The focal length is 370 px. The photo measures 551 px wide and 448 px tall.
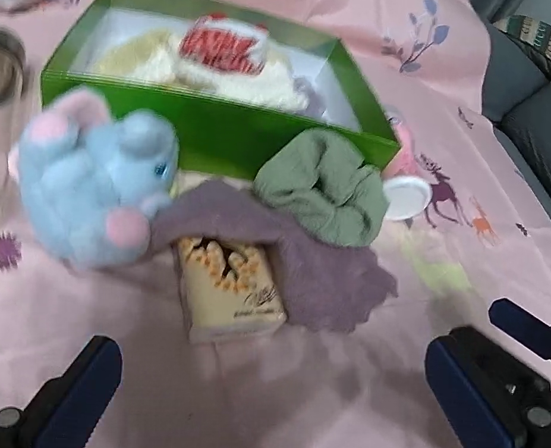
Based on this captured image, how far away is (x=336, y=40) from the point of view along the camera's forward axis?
0.395m

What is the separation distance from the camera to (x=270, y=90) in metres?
0.276

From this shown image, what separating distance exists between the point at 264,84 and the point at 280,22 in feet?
0.483

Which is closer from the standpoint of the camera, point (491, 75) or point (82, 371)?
point (82, 371)

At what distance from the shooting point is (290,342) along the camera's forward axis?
0.216m

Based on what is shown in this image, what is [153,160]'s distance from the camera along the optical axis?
0.638 ft

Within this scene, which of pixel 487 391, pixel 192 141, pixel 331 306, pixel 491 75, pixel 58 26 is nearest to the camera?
pixel 487 391

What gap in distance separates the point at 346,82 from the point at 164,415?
0.352m

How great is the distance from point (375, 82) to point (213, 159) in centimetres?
38.2

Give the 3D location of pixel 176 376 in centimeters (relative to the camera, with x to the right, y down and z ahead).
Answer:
(-5.3, 8.1, 17.8)

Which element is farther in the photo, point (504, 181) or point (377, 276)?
point (504, 181)

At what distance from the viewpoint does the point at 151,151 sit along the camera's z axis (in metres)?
0.188

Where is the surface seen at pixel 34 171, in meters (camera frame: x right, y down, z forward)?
(-0.124, -0.028, 0.157)

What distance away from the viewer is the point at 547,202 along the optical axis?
685 millimetres

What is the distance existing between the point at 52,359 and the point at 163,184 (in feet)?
0.388

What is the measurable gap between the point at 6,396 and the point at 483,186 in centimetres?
57.5

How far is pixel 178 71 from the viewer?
0.909 ft

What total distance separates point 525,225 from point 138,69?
568 millimetres

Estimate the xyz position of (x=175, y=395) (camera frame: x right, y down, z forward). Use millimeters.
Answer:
(-52, 89, 170)

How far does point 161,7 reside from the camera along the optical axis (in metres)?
0.330

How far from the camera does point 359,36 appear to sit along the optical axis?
0.586 metres

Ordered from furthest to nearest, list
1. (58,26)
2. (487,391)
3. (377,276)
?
(58,26) → (377,276) → (487,391)

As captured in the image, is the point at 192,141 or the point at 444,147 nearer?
the point at 192,141
